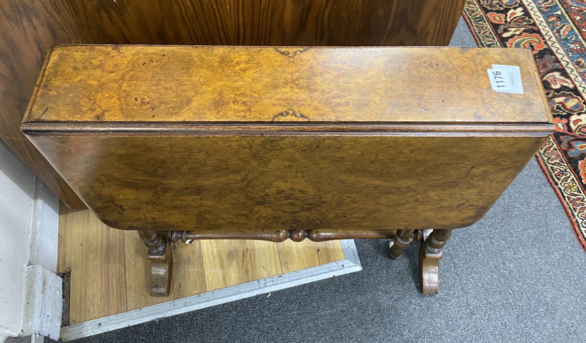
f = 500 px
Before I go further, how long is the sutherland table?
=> About 73.0 centimeters.
